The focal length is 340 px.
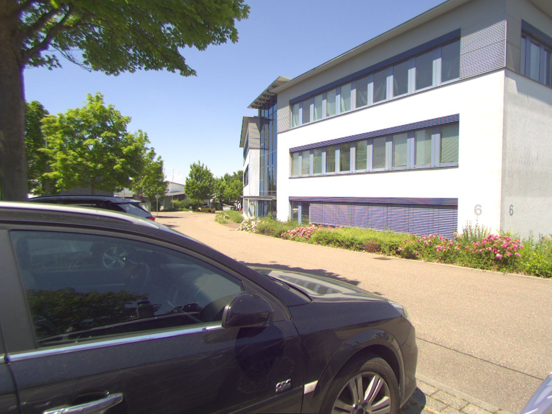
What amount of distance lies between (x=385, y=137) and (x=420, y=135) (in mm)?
2079

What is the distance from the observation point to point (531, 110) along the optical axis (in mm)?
12715

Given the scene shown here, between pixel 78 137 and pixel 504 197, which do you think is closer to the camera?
pixel 504 197

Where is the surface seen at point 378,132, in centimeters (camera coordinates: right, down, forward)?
(509, -356, 1672)

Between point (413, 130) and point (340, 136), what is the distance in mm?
4666

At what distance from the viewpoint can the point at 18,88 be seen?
4.40m

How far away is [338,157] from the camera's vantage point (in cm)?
1946

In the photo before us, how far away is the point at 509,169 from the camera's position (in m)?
11.9

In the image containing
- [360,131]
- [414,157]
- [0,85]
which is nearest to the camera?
[0,85]

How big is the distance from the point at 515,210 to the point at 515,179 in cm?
109

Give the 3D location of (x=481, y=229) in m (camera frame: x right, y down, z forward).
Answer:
(7.64, 0.79, 12.45)

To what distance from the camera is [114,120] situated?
22982 millimetres

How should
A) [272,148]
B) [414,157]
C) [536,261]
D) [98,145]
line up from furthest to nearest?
[272,148] → [98,145] → [414,157] → [536,261]

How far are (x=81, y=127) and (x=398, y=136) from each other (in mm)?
19350

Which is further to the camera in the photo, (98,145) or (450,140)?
(98,145)

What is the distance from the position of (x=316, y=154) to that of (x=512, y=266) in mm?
13998

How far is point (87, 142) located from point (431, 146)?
1988cm

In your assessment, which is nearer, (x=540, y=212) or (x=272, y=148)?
(x=540, y=212)

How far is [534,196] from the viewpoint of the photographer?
42.8 feet

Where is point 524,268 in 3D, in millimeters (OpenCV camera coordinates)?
(6209, 1480, 8375)

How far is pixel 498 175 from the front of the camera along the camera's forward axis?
39.1 ft

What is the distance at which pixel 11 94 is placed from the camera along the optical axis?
14.3 feet

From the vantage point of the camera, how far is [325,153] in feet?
67.2
